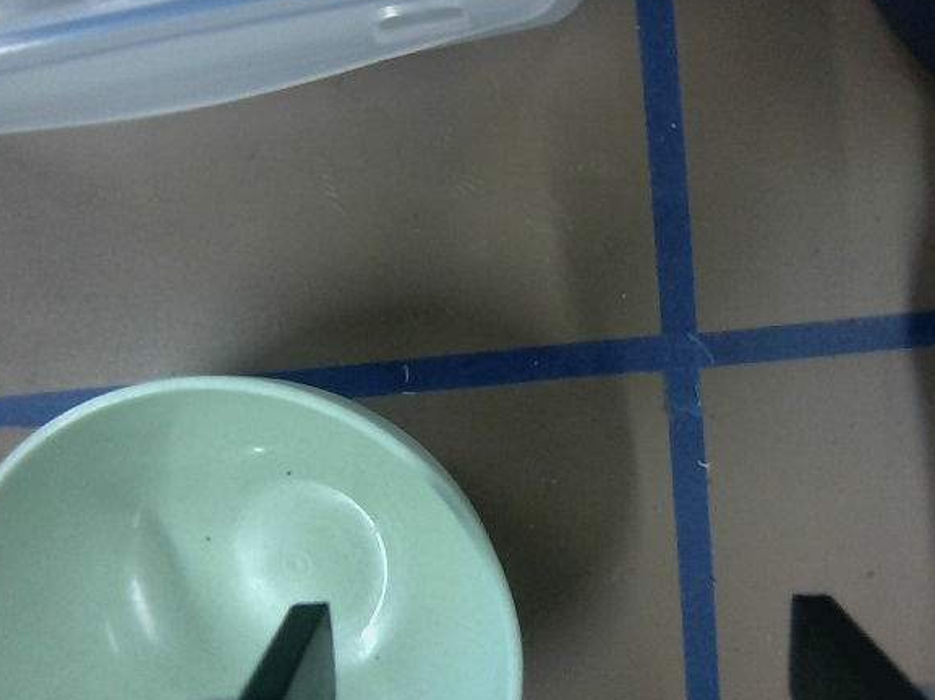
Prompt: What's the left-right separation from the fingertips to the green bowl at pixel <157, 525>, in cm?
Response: left 11.2 centimeters

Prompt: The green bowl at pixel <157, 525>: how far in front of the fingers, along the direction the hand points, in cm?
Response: approximately 5.9 centimeters

